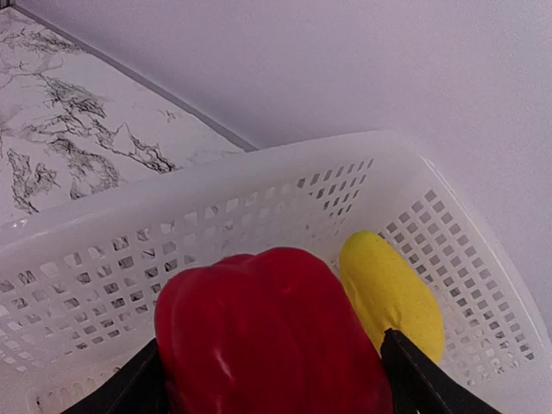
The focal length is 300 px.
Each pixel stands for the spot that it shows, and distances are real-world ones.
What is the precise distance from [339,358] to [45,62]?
0.418 meters

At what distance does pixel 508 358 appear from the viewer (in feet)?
0.522

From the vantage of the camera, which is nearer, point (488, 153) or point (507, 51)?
point (507, 51)

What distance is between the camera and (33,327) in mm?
97

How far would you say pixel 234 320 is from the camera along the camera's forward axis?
0.236ft

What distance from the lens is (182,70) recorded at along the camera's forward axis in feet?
0.955

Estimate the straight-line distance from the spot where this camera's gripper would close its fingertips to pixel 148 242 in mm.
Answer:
65

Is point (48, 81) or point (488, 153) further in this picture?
point (48, 81)

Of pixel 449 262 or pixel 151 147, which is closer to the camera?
pixel 449 262

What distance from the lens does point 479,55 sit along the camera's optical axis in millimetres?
159

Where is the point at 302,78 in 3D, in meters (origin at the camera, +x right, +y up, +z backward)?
(0.029, 0.109, -0.241)

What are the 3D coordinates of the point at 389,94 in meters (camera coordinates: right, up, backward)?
(0.097, 0.088, -0.214)

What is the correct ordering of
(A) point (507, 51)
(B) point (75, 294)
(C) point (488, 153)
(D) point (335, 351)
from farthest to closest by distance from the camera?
(C) point (488, 153) → (A) point (507, 51) → (B) point (75, 294) → (D) point (335, 351)

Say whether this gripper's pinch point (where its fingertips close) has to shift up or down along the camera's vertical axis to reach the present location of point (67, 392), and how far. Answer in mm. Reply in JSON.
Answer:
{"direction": "down", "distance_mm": 59}

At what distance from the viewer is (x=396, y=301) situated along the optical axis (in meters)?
0.170

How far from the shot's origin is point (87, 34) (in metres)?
0.314

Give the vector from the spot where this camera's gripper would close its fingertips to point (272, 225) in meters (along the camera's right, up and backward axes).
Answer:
(0.001, 0.040, -0.071)

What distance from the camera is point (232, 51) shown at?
25.3 centimetres

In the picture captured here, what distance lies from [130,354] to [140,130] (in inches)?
7.72

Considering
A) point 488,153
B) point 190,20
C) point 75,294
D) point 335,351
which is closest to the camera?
point 335,351

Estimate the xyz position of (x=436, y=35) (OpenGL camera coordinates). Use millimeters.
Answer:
(121, 122, -167)

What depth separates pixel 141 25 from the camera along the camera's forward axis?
0.276 m

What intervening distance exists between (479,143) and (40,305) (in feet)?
0.985

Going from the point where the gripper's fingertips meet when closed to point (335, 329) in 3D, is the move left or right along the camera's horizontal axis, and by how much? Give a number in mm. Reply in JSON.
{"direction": "right", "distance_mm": 18}

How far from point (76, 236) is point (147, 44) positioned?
29.0 centimetres

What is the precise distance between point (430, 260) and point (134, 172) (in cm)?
24.9

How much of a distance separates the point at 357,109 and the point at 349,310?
0.634 ft
